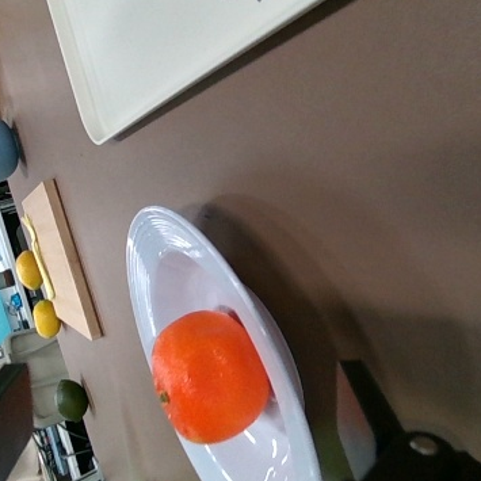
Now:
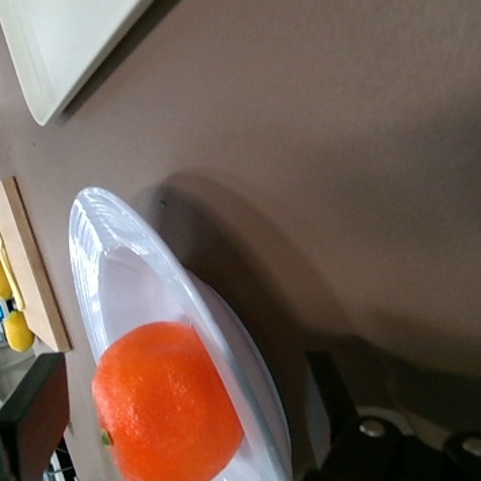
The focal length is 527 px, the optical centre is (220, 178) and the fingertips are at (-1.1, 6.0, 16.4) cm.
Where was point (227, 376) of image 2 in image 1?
[263, 351]
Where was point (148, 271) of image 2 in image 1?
[195, 272]
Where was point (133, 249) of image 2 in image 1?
[187, 255]
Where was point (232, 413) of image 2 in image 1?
[263, 379]
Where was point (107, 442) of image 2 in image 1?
[164, 400]
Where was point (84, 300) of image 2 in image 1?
[136, 292]
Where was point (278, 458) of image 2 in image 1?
[302, 411]
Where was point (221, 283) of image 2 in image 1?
[252, 282]
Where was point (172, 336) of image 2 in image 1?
[216, 321]
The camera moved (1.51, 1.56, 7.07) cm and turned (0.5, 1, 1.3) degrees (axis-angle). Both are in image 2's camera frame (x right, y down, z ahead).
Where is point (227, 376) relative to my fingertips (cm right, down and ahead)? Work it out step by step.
Match in image 1: (263, 351)
Lens distortion: small
With the camera's turn undone = (263, 351) rotated by (-0.5, -1, -1.3) degrees = (258, 355)
Parallax in x = 258 - 227 = 31 px
Pixels from centre = 258 - 220 = 38 px
Depth = (focal length × move right - pixels from centre × move ahead) / parallax = (527 × 1.51 - 38 × 7.07) / 31 = (795.77 - 268.66) / 31 = 527.11 / 31 = 17.0 cm
Right of the camera = (x - centre x) × depth / focal length = (227 - 220) × 17.0 / 527 = 0.2 cm
Down from the camera = (y - centre y) × depth / focal length = (376 - 178) × 17.0 / 527 = 6.4 cm
Offset = (right, down, depth) - fingertips = (0.2, 6.4, 17.0) - (-1.1, 6.0, 16.4) = (1.3, 0.4, 0.6) cm
Between the fingers? maybe
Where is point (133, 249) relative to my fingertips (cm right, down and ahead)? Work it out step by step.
Match in image 1: (187, 255)
Lens distortion: small
With the camera's turn undone = (187, 255) rotated by (-0.5, -1, -1.3) degrees = (180, 261)
Parallax in x = 180 - 133 = 47 px
Pixels from centre = 180 - 220 = -40 px
Depth = (focal length × move right - pixels from centre × move ahead) / parallax = (527 × 1.51 - (-40) × 7.07) / 47 = (795.77 - (-282.8)) / 47 = 1078.57 / 47 = 22.9 cm
Right of the camera = (x - centre x) × depth / focal length = (133 - 220) × 22.9 / 527 = -3.8 cm
Down from the camera = (y - centre y) × depth / focal length = (249 - 178) × 22.9 / 527 = 3.1 cm
Offset = (right, down, depth) - fingertips = (-3.8, 3.1, 22.9) - (-1.1, 6.0, 16.4) = (-2.7, -2.9, 6.5) cm
Between the fingers? no
